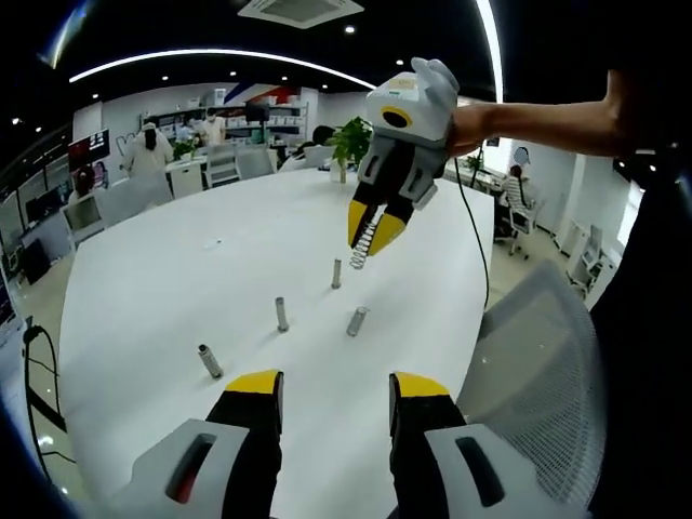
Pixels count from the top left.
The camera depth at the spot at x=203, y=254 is 46.3 cm.
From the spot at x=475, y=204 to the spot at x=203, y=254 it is 131.5 cm.
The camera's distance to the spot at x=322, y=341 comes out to 30.7 cm.
